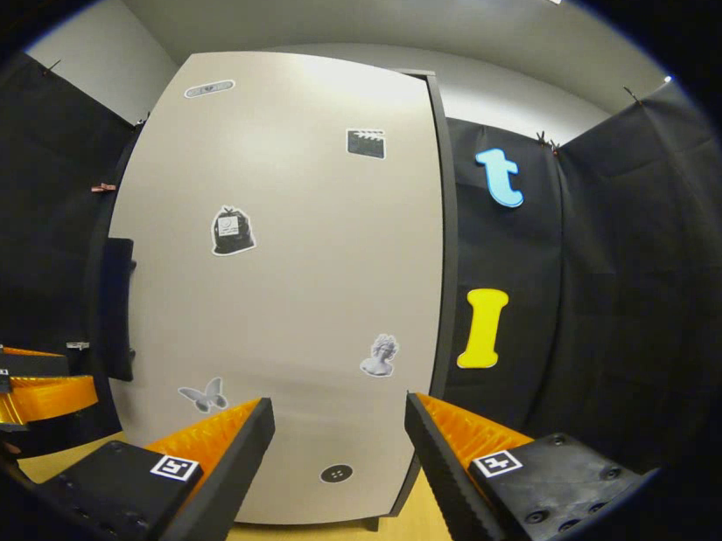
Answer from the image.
Point (399, 408) appears at a camera distance of 27cm.
Point (329, 250) appears at a camera distance of 27cm.
Point (280, 260) appears at a camera distance of 25cm.
Point (186, 141) appears at a camera distance of 24cm.
Point (280, 397) appears at a camera distance of 24cm.
Point (541, 165) appears at a camera distance of 85cm.
The 3D distance between point (186, 141) and point (329, 250) comes to 22cm.
